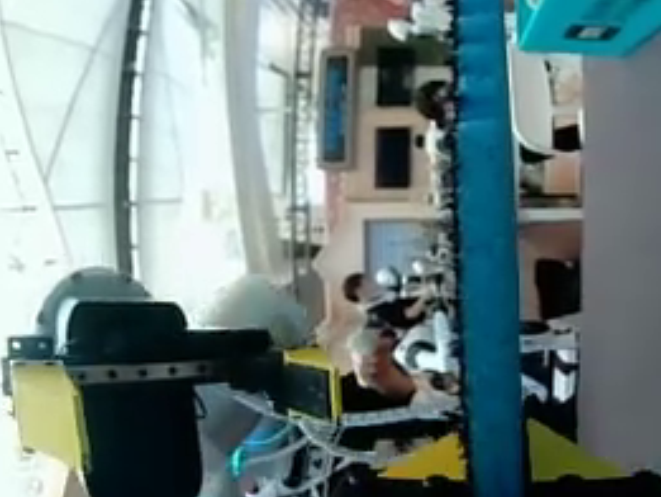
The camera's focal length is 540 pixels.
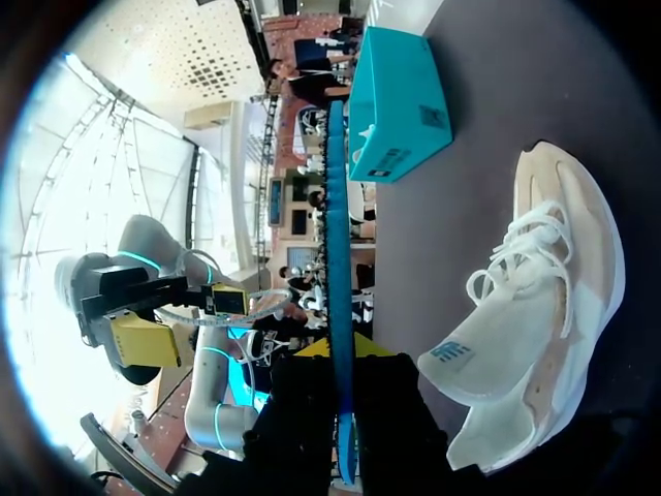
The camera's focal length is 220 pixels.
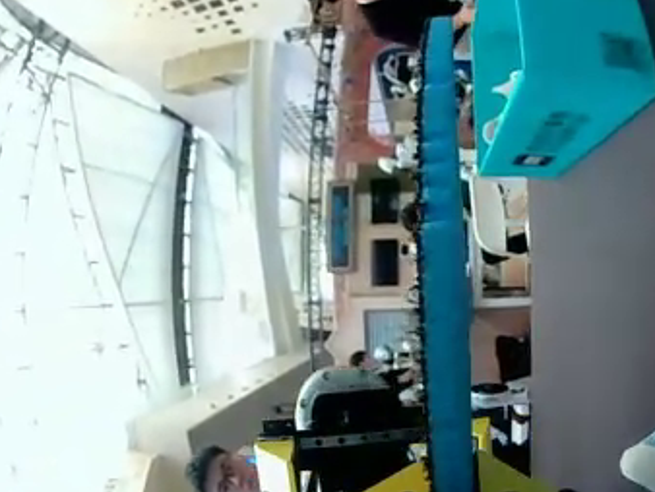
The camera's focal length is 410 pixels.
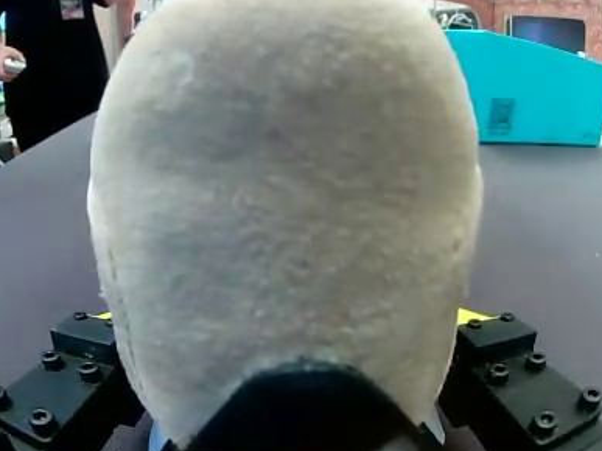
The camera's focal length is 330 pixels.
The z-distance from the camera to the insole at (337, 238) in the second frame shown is 0.08 m.
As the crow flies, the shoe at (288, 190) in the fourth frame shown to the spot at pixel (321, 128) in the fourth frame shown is 0.01 m.
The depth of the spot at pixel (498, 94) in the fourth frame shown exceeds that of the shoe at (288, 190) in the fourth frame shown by 0.28 m.
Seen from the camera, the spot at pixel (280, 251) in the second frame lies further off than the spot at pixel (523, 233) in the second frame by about 7.16 m.
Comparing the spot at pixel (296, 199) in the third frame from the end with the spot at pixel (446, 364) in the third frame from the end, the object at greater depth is the spot at pixel (296, 199) in the third frame from the end.
